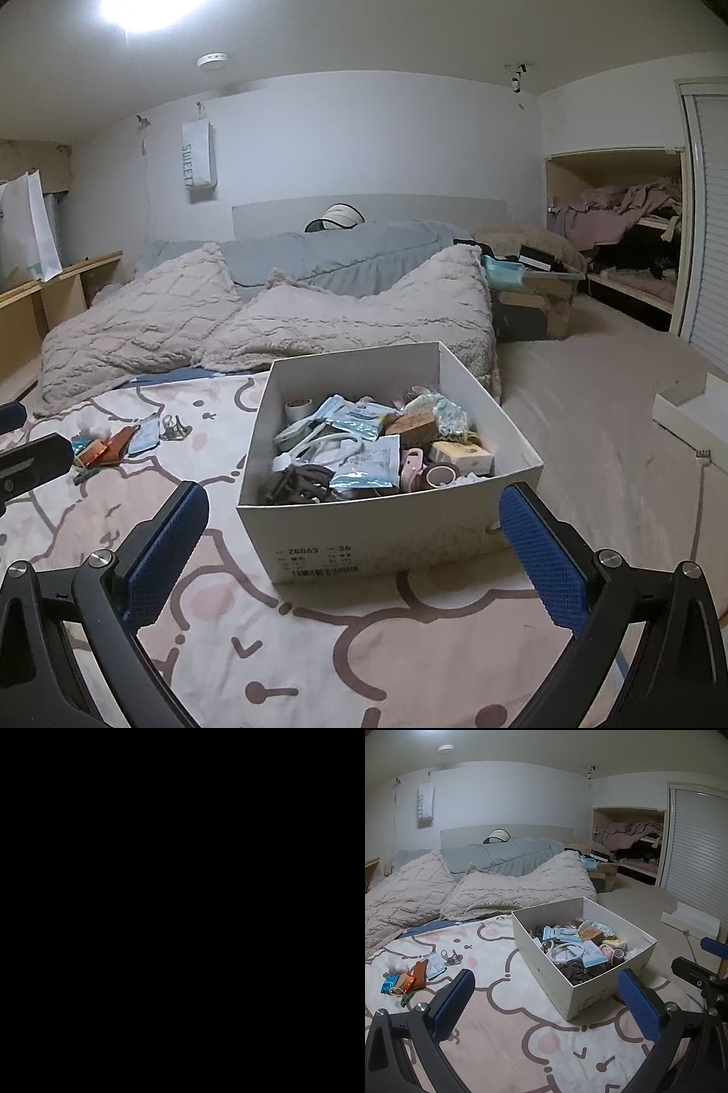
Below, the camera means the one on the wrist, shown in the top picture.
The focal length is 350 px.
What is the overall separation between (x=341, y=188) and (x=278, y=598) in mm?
1374

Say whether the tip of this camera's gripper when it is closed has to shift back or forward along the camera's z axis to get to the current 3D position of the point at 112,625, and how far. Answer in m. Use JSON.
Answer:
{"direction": "back", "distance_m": 0.088}

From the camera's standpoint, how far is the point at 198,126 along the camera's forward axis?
3.255ft

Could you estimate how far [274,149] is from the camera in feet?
3.838

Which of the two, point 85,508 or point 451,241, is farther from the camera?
point 451,241

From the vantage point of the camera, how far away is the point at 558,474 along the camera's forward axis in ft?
1.334

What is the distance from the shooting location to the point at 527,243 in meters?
1.133

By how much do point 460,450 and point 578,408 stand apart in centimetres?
33.9

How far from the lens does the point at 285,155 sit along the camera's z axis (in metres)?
1.187

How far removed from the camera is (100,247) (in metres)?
1.198

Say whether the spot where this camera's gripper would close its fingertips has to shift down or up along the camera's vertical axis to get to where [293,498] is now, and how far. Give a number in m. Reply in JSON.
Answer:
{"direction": "down", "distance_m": 0.079}

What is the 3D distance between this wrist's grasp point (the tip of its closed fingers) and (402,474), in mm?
215

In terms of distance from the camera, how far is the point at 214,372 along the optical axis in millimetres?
721

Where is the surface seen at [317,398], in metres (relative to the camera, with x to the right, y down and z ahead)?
(-0.073, 0.054, 0.543)

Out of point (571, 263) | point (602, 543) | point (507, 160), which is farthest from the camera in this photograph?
point (507, 160)

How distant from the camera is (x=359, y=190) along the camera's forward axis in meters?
1.284

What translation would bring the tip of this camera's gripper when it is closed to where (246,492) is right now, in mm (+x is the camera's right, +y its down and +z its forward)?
(-99, 66, 144)

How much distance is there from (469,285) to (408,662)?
2.162ft

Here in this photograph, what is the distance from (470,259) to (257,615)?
0.760m

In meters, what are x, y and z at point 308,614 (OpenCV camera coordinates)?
(-0.049, 0.222, 0.246)

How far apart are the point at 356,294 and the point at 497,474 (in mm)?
785

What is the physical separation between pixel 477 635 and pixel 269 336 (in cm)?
66.8

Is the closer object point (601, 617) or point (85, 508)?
point (601, 617)

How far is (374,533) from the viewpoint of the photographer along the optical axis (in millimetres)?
262

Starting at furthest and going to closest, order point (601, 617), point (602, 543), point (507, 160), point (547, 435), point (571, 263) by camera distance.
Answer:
1. point (507, 160)
2. point (571, 263)
3. point (547, 435)
4. point (602, 543)
5. point (601, 617)

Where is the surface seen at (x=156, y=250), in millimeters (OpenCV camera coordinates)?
(-725, -412, 1015)

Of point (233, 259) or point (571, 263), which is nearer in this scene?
point (233, 259)
